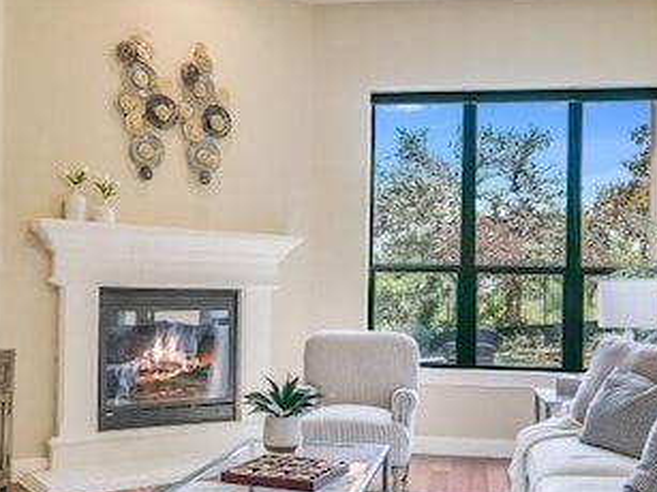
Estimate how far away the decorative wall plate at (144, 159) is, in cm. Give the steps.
Edges: (147, 132), (147, 181)
Physical size ≈ 31.8 cm
Apparent size = 181 - 132 = 49 px
Focal length ≈ 760 px
Distance = focal length * physical size / apparent size = 760 * 31.8 / 49 = 493.2 cm
